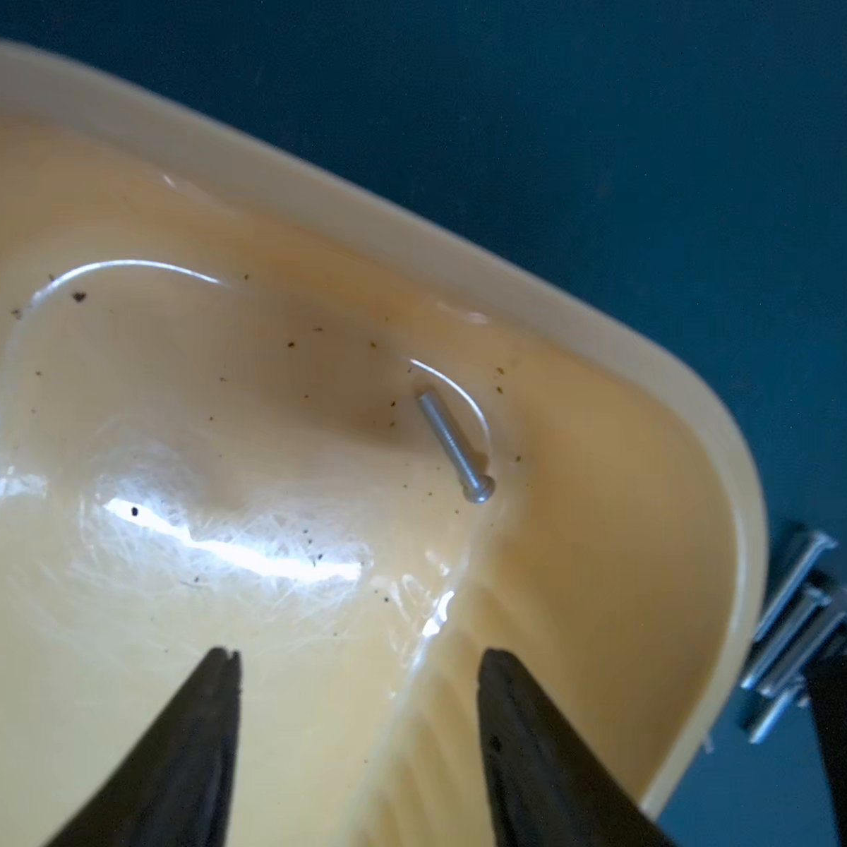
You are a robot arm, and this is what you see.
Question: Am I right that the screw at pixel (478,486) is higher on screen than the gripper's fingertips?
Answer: yes

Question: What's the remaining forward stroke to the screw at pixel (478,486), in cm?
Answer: 4.8 cm

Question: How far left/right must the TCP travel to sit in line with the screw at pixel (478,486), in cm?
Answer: right 3.3 cm

